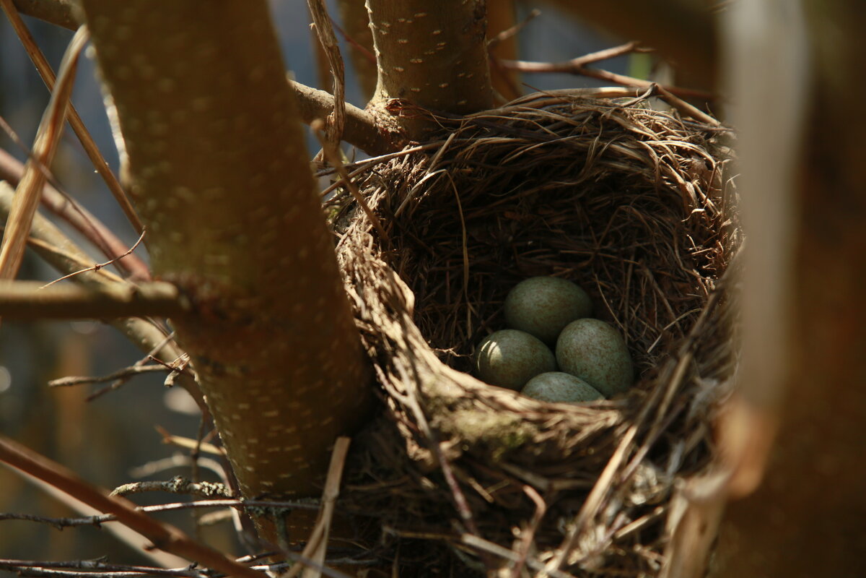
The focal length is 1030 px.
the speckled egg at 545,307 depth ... 33.7 centimetres
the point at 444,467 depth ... 24.1 centimetres
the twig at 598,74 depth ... 37.7 centimetres
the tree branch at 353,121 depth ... 30.9 centimetres
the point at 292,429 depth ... 24.5 centimetres
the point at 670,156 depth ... 31.8 centimetres
